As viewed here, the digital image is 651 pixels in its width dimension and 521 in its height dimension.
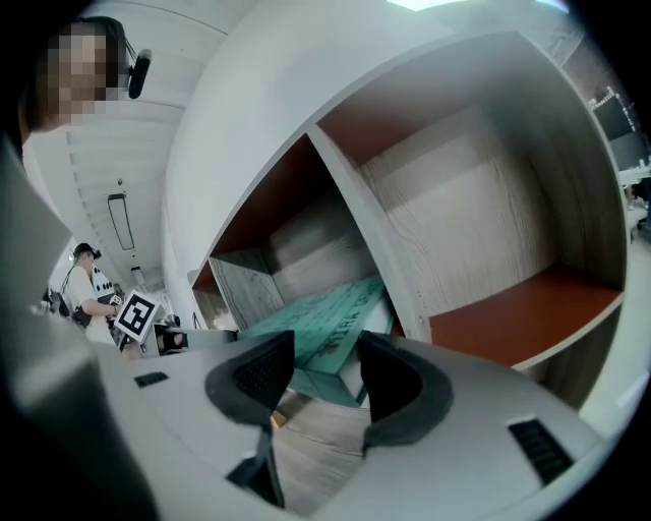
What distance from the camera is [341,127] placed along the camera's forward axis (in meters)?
0.126

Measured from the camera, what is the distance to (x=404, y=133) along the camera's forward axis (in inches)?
6.45

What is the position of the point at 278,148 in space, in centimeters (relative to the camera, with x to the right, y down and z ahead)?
(-10.5, -24.4, 28.8)

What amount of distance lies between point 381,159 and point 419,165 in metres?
0.056

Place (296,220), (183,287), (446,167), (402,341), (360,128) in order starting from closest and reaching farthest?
(402,341), (360,128), (446,167), (296,220), (183,287)

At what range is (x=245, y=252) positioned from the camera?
346 mm

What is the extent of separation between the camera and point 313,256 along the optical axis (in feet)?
0.991

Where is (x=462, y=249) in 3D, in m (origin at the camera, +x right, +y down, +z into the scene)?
(0.191, -0.012, 0.173)

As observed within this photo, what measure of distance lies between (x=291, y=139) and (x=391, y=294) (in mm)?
165

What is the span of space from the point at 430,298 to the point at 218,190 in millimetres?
662

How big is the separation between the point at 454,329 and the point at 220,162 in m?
0.729

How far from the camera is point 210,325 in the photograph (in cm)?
43.7

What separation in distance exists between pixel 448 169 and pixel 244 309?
430mm

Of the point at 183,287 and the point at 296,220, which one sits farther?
the point at 183,287

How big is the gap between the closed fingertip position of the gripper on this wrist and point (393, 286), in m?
0.065

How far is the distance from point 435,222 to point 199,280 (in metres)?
0.598

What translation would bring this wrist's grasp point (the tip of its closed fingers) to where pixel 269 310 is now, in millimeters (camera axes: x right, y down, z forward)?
(-126, 70, 231)

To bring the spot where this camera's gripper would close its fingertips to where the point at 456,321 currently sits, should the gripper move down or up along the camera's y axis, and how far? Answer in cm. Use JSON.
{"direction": "down", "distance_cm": 3.4}

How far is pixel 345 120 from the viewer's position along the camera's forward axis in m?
0.117

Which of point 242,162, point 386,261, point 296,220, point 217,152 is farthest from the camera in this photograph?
point 217,152

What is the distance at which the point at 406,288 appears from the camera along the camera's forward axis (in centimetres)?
13.1

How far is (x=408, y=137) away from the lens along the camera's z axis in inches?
6.83

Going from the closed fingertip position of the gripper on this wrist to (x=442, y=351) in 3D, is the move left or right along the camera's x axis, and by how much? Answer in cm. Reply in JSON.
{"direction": "right", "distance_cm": 6.1}

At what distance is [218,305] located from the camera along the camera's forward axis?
1.590 feet

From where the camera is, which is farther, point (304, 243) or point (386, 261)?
point (304, 243)

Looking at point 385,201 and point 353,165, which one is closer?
point 353,165

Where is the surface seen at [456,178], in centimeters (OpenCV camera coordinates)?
(17.7, -10.9, 15.8)
